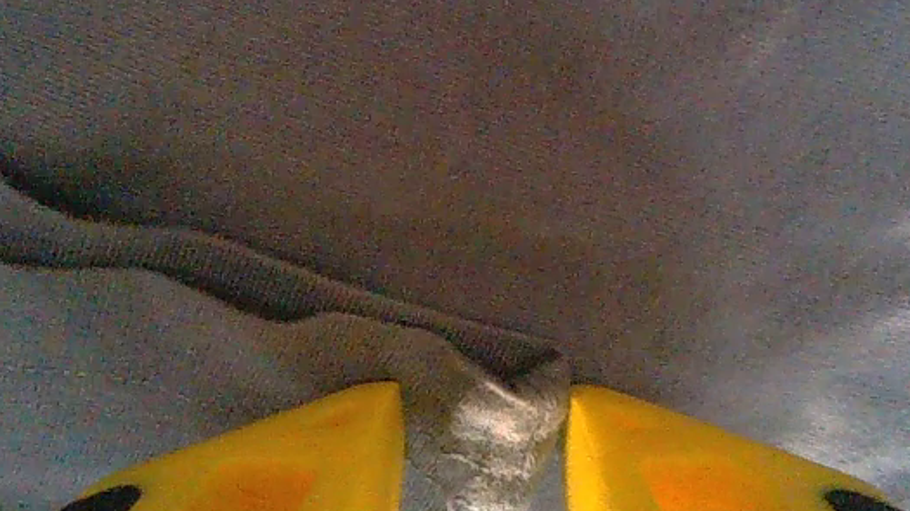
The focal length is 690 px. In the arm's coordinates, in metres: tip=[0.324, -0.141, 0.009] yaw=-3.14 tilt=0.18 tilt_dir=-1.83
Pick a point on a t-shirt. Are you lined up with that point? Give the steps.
T-shirt: pixel (527, 7)
Where the gripper would land: (482, 416)
Gap right in the picture ≈ 0.005 m
Gap up in the picture ≈ 0.054 m
Picture right, in the arm's axes = (cos(yaw), sin(yaw)) = (cos(-3.14), sin(-3.14)) = (-1.000, -0.002)
Picture up, in the arm's axes = (-sin(yaw), cos(yaw)) = (0.002, -1.000)
Move = gap right × picture right + gap up × picture up = 0.005 × (-1.000, -0.002) + 0.054 × (0.002, -1.000) = (-0.005, -0.054) m
New position = tip + move = (0.324, -0.141) + (-0.005, -0.054) = (0.319, -0.195) m
Length of the move = √((-0.005)² + (-0.054)²) = 0.054 m
Lined up (within 0.02 m)? 0.054 ≥ 0.02, so no
